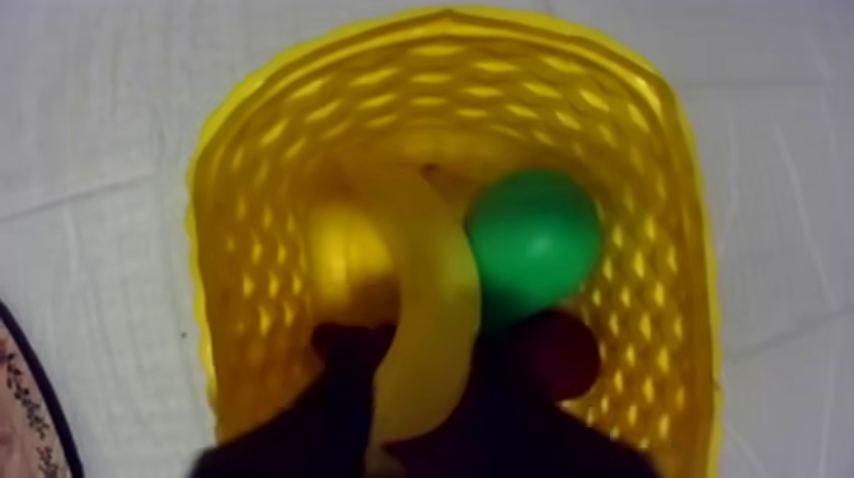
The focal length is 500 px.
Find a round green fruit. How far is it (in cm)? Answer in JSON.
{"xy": [534, 243], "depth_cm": 19.3}
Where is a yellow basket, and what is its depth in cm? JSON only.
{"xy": [250, 268], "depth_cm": 16.7}
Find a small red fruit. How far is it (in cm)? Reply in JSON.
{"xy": [568, 359], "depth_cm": 20.9}
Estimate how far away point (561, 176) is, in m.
0.204
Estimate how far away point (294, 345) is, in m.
0.181
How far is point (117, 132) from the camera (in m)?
0.243
